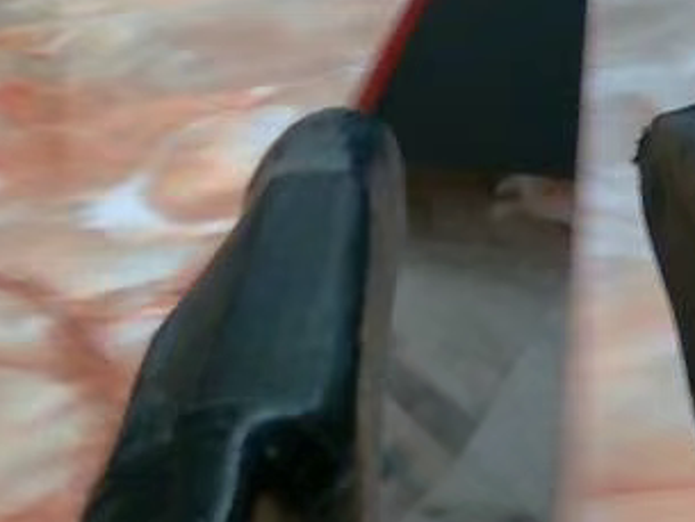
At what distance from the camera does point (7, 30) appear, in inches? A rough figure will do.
20 in
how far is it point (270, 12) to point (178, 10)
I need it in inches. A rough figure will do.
2 in
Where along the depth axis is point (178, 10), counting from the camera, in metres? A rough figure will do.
0.54 m
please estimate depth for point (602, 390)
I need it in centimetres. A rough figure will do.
27 cm
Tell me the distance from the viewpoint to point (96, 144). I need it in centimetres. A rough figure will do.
40 cm
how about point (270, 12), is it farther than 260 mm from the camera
yes
